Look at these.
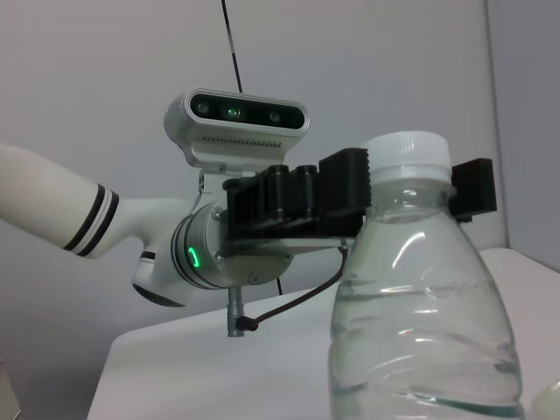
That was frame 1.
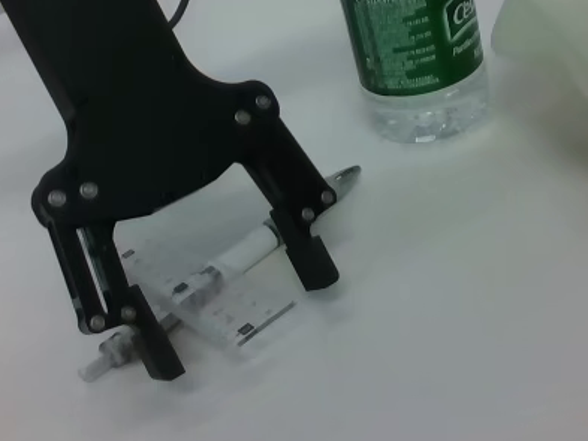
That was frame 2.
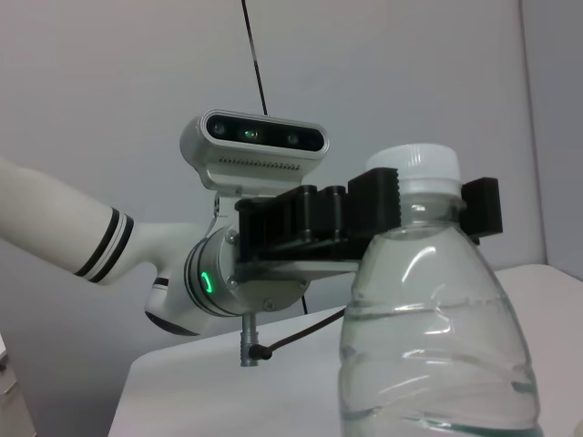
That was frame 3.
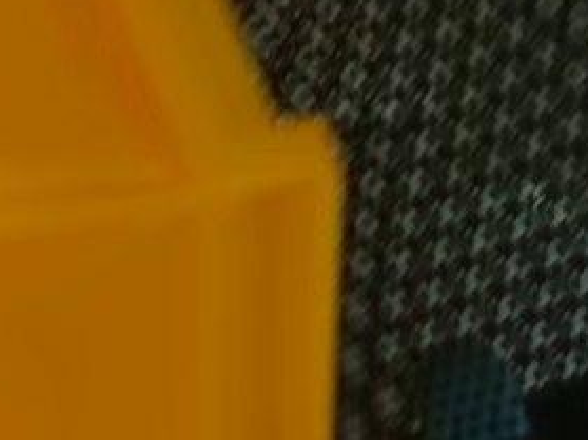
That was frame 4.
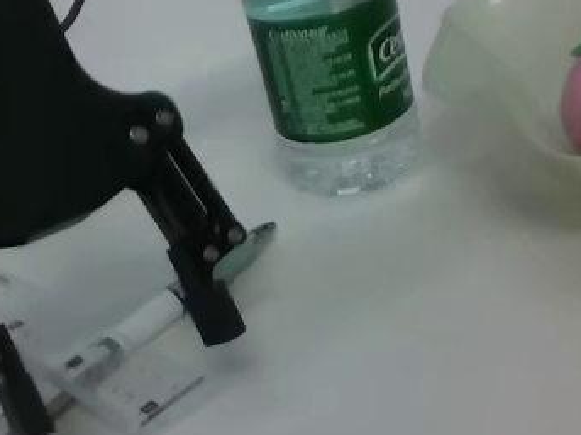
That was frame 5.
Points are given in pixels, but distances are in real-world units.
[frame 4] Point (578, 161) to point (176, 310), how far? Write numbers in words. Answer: Seven centimetres
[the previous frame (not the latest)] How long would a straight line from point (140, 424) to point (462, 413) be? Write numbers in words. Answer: Five centimetres
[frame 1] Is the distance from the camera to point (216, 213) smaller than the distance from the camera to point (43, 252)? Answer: Yes
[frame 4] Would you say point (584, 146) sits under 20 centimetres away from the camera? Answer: Yes
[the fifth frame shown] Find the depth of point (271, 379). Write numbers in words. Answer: Thirty-four centimetres
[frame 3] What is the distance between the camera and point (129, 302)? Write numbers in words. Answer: Seventy-six centimetres
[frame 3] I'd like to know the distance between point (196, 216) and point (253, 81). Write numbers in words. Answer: Twenty centimetres
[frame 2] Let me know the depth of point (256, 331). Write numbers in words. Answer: Thirty-two centimetres
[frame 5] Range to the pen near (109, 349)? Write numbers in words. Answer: Thirty-six centimetres
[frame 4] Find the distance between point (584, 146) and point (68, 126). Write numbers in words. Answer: Eight centimetres
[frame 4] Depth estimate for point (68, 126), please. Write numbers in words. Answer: Eleven centimetres
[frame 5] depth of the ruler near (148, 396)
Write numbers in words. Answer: Thirty-two centimetres
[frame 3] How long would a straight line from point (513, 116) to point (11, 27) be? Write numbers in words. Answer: Sixty-six centimetres
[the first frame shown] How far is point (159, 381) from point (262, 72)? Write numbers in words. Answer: Forty-two centimetres
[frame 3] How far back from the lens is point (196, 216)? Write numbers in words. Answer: Seventy-six centimetres
